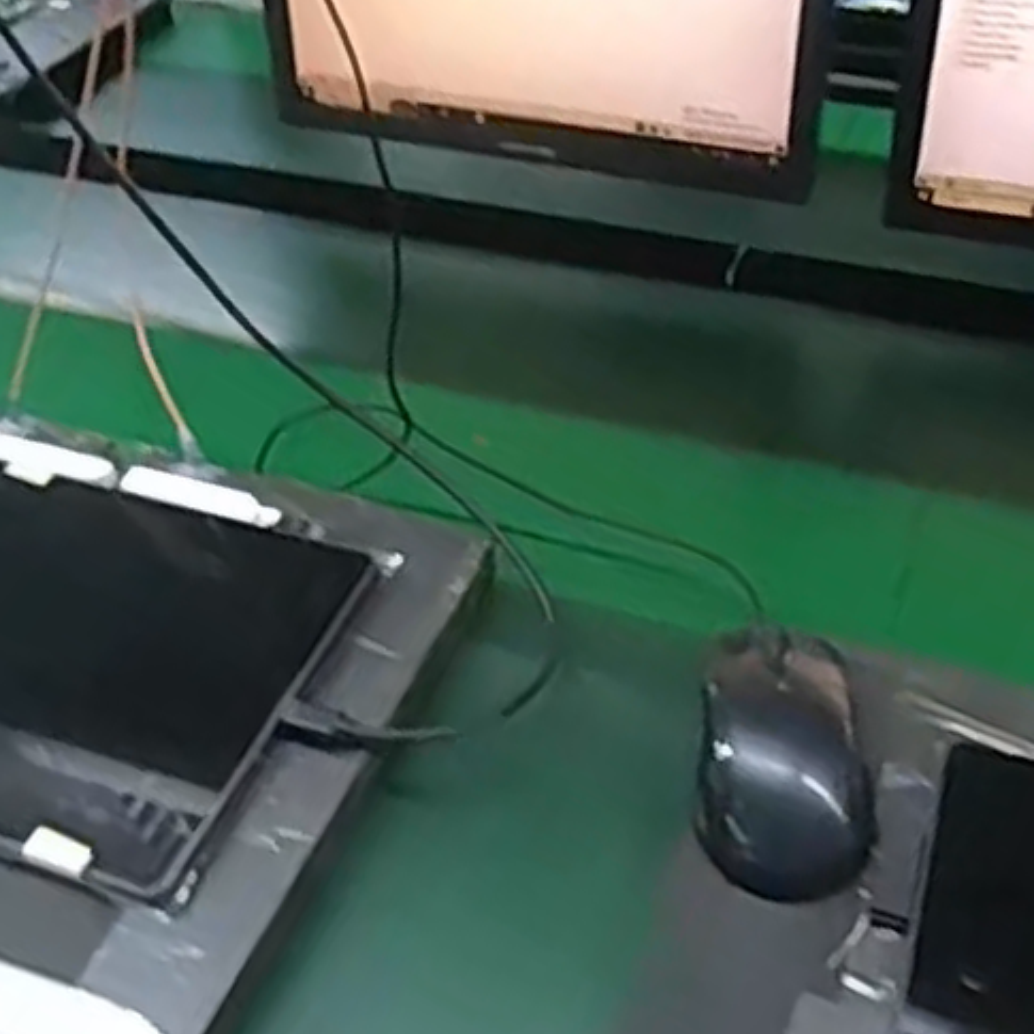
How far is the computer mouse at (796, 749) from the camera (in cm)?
48.7
